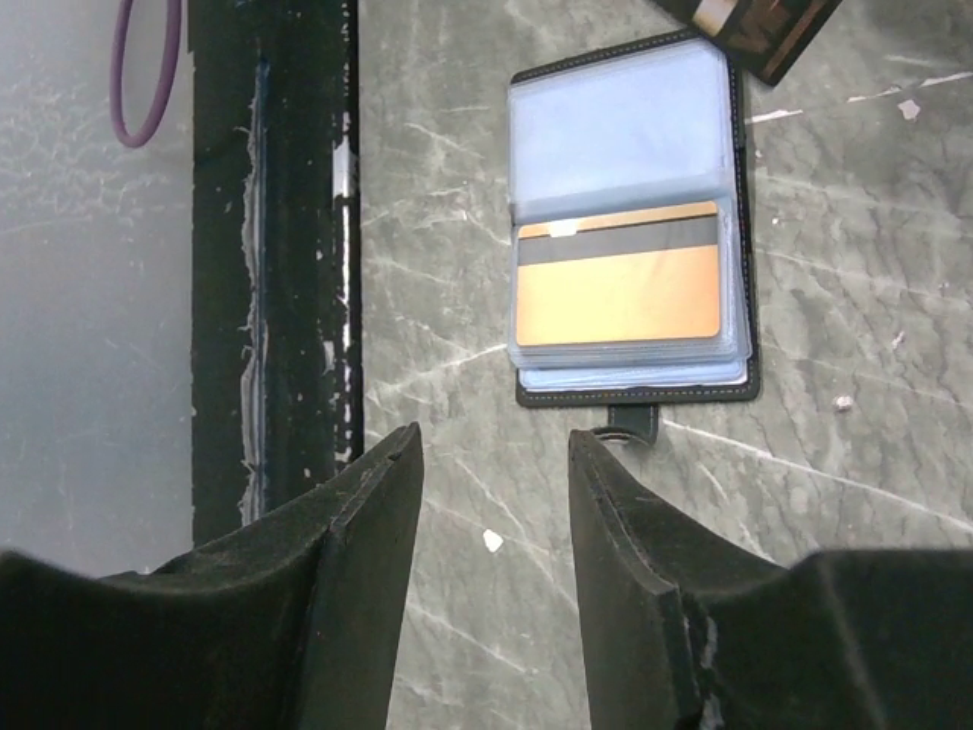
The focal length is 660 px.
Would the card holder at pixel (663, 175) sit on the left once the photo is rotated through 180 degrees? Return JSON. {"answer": "yes"}
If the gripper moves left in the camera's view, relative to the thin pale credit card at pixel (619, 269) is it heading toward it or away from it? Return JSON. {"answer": "away from it"}
